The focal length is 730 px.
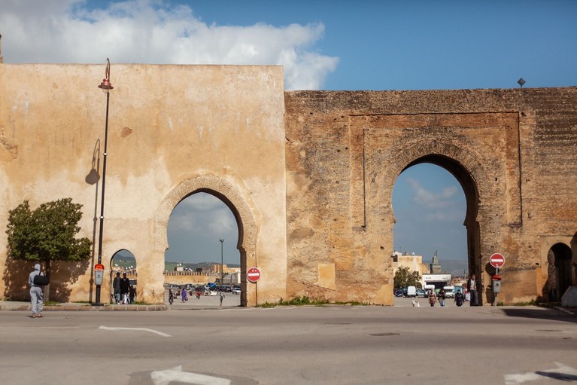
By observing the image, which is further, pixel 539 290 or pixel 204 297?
pixel 204 297

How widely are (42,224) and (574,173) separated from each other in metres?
17.0

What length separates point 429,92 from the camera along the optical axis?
24.4m

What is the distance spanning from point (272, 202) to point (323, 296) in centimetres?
347

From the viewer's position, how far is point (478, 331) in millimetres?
13102

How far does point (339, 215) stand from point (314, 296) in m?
2.77

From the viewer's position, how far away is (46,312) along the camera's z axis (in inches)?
728

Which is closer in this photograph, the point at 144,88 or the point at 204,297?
the point at 144,88

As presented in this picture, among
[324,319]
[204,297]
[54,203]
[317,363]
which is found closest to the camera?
[317,363]

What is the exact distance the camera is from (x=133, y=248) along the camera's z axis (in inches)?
922

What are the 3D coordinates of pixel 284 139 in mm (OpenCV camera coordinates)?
(-125, -1768, 24094)

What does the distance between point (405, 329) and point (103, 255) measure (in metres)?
12.9

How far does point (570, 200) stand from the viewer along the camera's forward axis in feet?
78.3

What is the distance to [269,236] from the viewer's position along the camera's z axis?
77.9ft

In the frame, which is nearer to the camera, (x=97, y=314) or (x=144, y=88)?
(x=97, y=314)

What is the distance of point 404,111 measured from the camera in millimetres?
24266

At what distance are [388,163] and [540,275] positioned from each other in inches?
241

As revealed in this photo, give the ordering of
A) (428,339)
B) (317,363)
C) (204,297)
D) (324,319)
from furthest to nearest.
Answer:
(204,297) → (324,319) → (428,339) → (317,363)

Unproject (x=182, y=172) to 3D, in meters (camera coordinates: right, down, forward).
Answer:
(-3.47, -0.66, 23.81)

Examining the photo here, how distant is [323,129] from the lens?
24141 mm

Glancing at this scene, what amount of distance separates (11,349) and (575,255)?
19113 mm

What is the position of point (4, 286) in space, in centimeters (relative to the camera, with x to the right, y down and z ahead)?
(-903, 299, 2312)

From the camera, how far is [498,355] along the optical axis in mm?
9742
